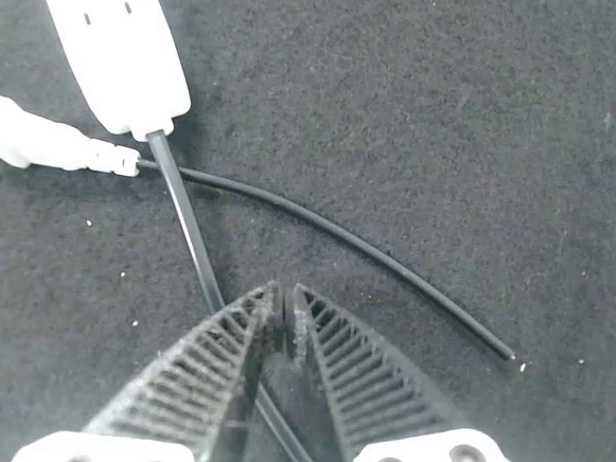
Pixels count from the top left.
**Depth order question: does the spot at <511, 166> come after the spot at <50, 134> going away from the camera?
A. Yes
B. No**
A

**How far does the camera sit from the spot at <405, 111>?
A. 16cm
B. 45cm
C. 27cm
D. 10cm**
A

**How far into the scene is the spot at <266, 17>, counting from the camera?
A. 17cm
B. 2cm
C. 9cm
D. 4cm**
A

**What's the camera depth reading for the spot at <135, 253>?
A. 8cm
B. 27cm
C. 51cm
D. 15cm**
D

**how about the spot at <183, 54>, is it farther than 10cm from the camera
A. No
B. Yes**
B

